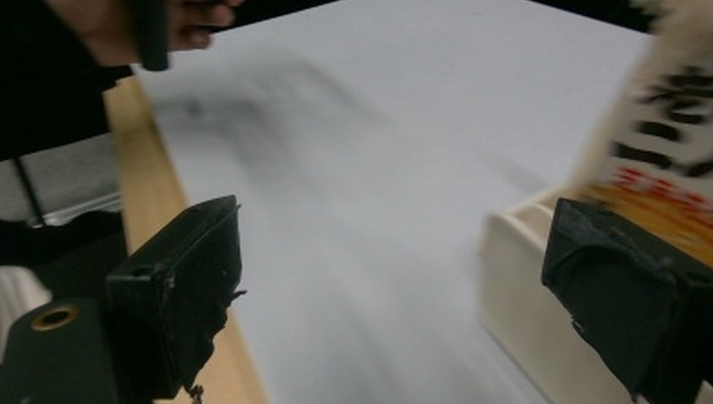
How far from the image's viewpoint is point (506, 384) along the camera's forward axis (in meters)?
0.181

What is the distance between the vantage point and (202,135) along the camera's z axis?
0.359 meters

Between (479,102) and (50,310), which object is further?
(479,102)

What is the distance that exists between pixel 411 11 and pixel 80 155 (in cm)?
129.1

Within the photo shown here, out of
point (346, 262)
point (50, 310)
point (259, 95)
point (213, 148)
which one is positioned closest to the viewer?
point (50, 310)

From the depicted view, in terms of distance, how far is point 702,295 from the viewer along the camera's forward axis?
0.061m

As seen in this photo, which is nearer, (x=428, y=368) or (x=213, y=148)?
(x=428, y=368)

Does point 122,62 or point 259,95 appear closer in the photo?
point 122,62

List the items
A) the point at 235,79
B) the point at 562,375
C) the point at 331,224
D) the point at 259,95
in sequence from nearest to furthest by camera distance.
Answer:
the point at 562,375, the point at 331,224, the point at 259,95, the point at 235,79

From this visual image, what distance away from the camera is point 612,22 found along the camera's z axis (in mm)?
1369

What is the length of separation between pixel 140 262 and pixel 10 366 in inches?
0.80

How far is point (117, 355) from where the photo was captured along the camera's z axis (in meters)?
0.057

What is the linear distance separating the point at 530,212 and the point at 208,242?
158 mm

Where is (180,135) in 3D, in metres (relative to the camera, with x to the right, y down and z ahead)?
(-0.162, -0.061, 0.362)

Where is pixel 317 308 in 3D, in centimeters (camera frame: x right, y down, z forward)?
(-2.2, 5.9, 21.8)

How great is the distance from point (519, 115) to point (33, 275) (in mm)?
420

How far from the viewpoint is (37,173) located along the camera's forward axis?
4.164 ft

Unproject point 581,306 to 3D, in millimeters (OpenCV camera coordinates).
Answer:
(48, 22, 84)

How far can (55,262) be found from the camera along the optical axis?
0.333 m

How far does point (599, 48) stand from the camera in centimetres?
42.0

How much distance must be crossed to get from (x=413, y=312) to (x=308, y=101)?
0.819 ft

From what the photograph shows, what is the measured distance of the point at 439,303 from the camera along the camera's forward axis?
21.5 centimetres
